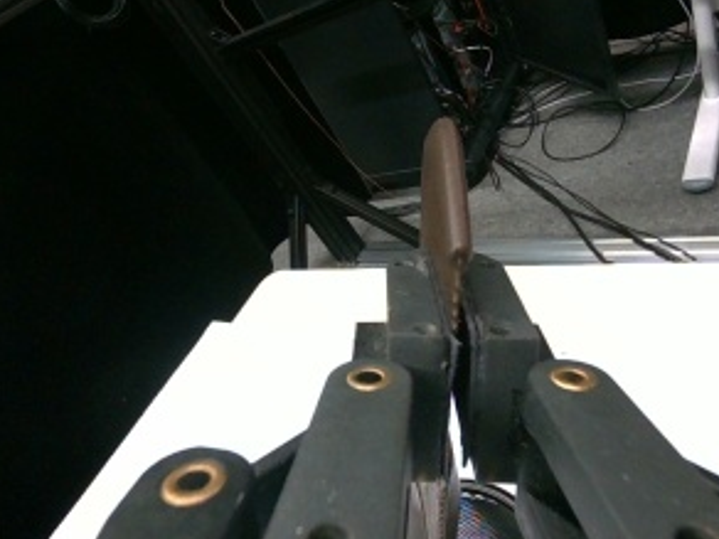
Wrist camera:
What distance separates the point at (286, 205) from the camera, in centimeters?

Its depth is about 157.4 cm.

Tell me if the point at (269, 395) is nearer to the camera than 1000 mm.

Yes.

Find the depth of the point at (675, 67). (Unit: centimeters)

Roughly 159.7 cm from the viewpoint.

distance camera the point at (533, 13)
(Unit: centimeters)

It's roughly 160.2 cm from the lens.

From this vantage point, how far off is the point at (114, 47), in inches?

Around 49.4 in.

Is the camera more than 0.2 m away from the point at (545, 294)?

Yes.

